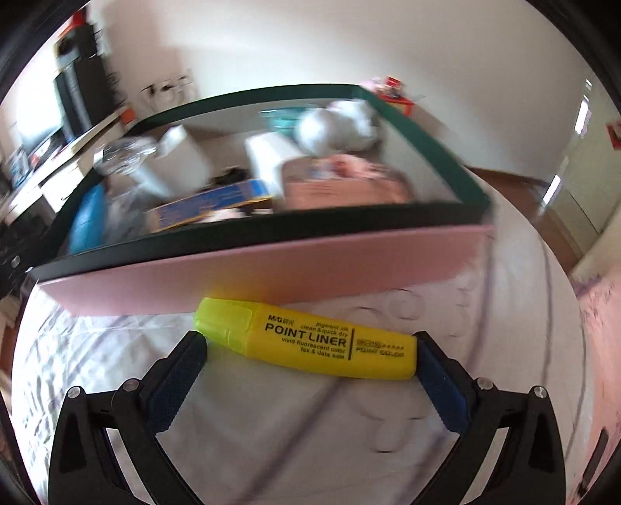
Checking: how far is the yellow highlighter from my camera right now? In centimeters, please. Round it. Answer in JSON.
Answer: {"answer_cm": 9}
distance from the open box at pixel column 272, row 272 to the striped bedspread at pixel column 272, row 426? In centimeters, please. Round it. Answer in JSON.
Answer: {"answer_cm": 7}
Test: the yellow highlighter width greater than 1.4 cm? Answer in JSON.
Answer: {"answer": true}
Depth estimate for the striped bedspread, please. In centimeters, please. Round it. Answer in JSON.
Answer: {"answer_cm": 9}
